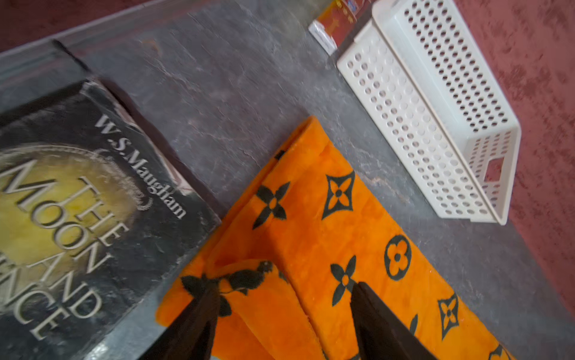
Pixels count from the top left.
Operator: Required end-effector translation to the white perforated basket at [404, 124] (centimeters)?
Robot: 17.4 cm to the right, then 2.0 cm up, then 23.4 cm forward
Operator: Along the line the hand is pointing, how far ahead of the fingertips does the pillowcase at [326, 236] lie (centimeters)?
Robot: Around 12.2 cm
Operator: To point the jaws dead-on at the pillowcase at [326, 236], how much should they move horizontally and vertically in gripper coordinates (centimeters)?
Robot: 4.9 cm to the right, then 7.8 cm down
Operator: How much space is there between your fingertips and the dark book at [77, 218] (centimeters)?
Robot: Around 15.5 cm
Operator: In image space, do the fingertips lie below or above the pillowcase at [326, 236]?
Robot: Below
